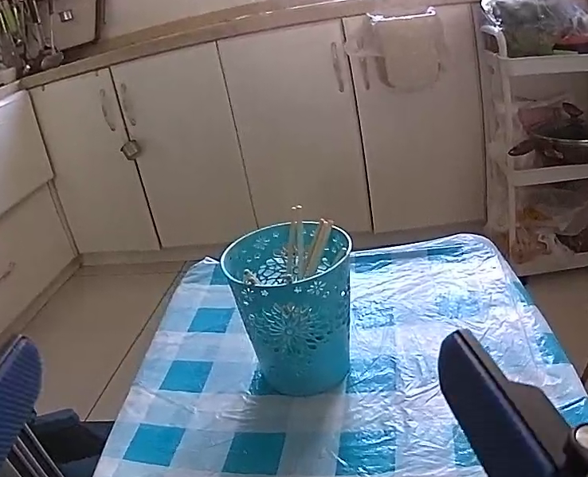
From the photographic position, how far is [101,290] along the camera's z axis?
1628 mm

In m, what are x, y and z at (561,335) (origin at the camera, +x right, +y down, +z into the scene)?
(0.650, 0.242, 1.045)

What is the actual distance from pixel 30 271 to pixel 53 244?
15.8 cm

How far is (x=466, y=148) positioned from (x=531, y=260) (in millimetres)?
375

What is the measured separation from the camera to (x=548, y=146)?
1.094 m

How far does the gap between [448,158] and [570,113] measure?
1.298 feet

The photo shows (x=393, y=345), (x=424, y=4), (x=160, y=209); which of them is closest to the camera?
(x=393, y=345)

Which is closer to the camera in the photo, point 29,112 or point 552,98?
point 552,98

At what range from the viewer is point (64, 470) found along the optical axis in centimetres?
82.5

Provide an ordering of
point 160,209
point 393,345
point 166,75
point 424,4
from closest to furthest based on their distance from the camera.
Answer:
1. point 393,345
2. point 424,4
3. point 166,75
4. point 160,209

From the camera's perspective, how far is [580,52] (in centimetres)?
95.4

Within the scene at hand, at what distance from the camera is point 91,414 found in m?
1.104

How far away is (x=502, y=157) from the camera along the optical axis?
3.838 feet

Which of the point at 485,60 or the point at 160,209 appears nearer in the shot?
the point at 485,60

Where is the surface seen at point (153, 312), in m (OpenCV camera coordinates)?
(-0.435, 0.236, 1.479)

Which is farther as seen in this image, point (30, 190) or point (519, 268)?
point (30, 190)

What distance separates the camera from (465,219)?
4.831 ft

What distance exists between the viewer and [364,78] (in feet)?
4.285

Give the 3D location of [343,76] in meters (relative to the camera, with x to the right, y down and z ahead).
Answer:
(0.143, -0.451, 1.316)

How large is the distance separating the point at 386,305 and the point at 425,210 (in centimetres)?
90.1

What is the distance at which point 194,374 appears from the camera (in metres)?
0.575

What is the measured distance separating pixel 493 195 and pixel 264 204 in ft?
2.310

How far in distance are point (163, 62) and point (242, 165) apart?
399 millimetres
